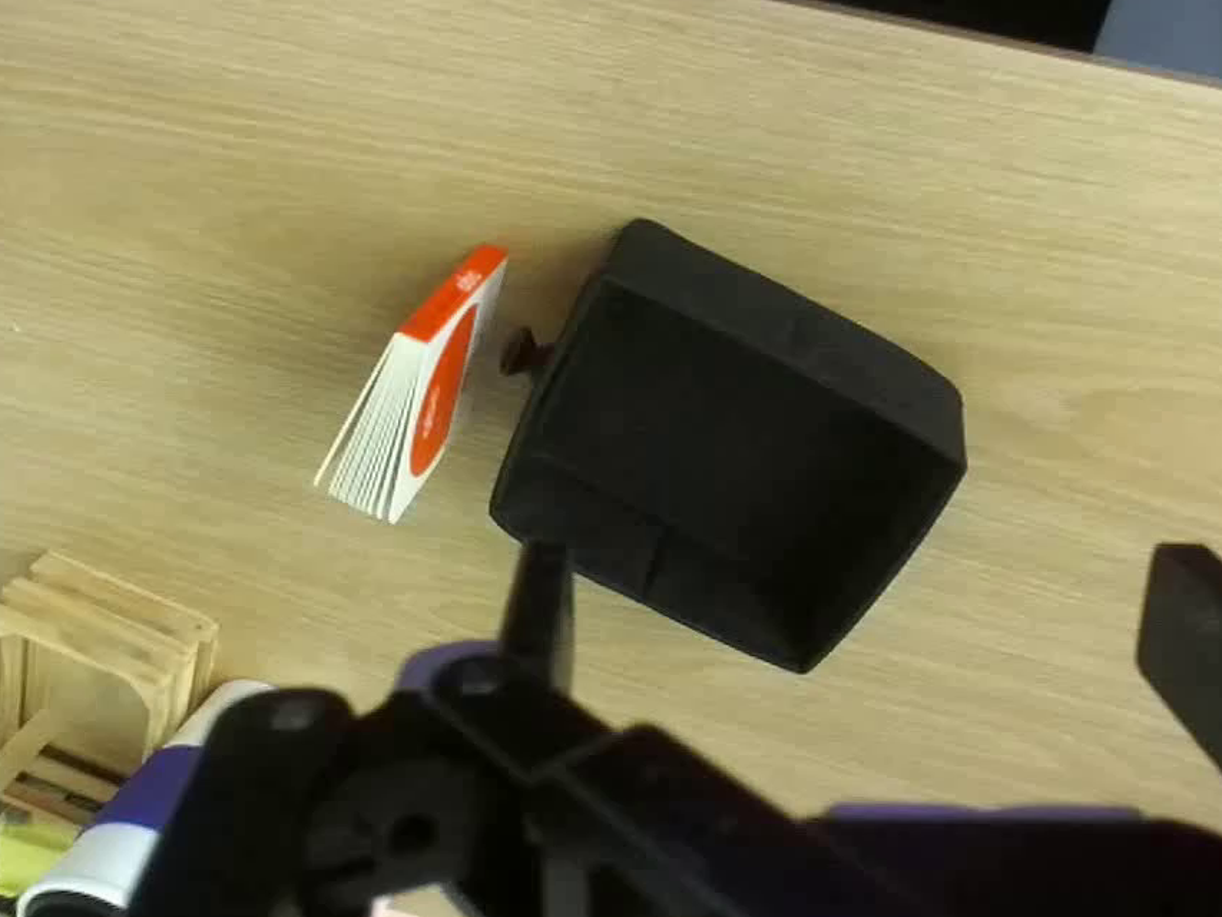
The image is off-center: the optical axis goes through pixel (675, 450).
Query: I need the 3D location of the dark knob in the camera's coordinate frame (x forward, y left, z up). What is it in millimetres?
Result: (452, 62, 43)
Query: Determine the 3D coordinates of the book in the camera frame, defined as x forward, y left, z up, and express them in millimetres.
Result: (424, 99, 26)
